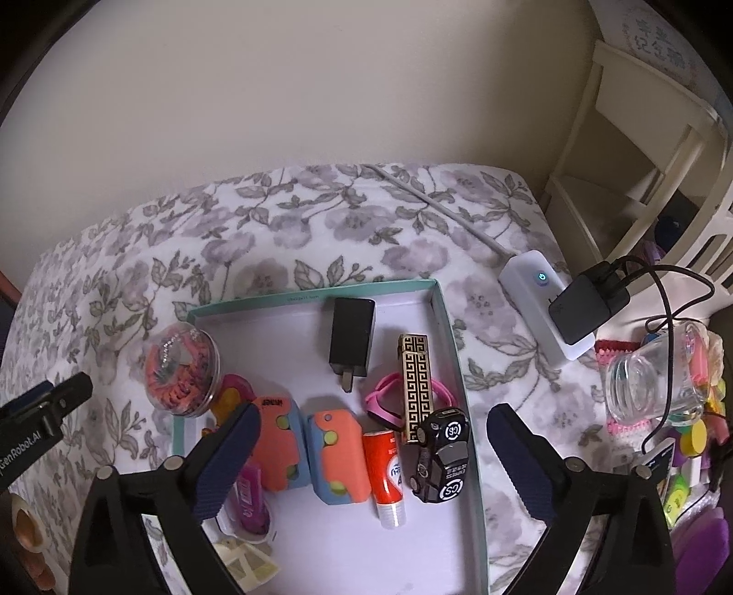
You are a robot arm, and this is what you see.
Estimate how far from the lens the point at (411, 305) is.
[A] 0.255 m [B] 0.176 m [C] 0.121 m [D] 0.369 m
A
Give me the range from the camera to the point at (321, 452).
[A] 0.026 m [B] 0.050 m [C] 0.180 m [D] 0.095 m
C
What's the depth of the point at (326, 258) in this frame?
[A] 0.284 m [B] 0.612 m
A
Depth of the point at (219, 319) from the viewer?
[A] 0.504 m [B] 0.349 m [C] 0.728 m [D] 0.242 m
D
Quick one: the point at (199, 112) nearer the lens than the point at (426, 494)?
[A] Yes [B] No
B
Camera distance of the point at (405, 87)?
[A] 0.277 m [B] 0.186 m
A
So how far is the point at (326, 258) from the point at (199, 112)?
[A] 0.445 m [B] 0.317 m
B
